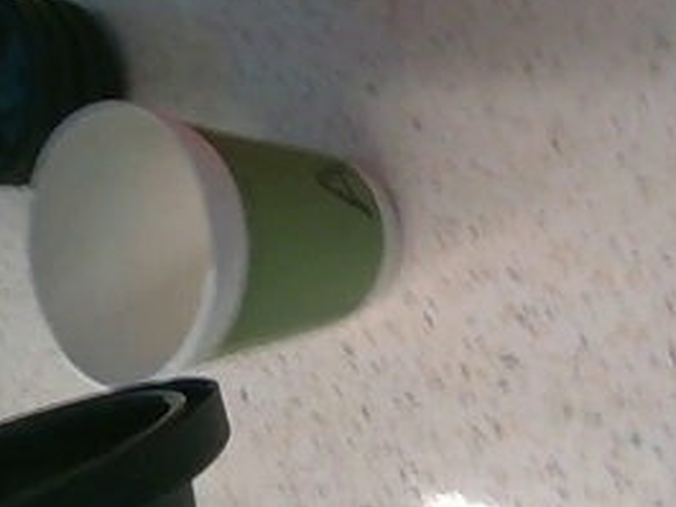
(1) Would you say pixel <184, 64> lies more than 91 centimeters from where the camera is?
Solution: No
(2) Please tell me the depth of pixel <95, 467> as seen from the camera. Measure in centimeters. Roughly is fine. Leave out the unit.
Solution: 13
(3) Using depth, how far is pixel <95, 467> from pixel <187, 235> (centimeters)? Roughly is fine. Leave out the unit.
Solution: 16
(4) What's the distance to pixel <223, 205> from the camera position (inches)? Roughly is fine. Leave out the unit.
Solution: 11
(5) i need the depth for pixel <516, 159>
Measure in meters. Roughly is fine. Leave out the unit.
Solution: 0.34
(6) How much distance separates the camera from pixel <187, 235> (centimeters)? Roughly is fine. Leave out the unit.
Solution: 28
